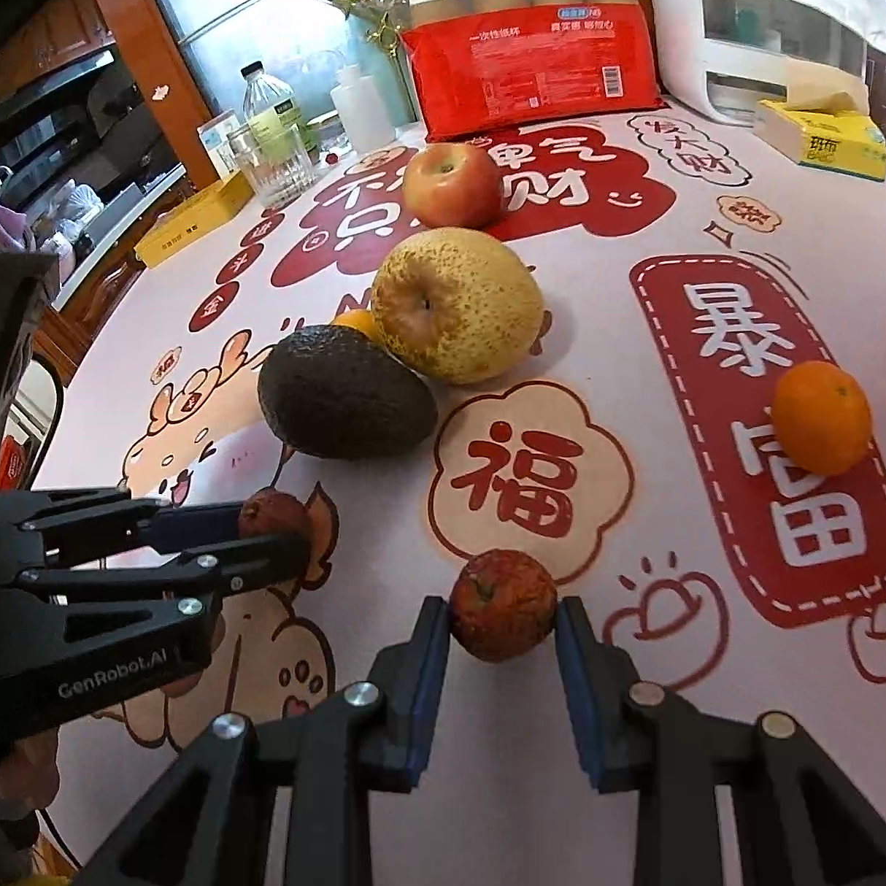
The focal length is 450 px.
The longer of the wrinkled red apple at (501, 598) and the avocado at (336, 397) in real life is the avocado.
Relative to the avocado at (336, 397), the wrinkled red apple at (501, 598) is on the right in the image.
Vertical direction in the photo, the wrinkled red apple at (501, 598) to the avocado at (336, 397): up.
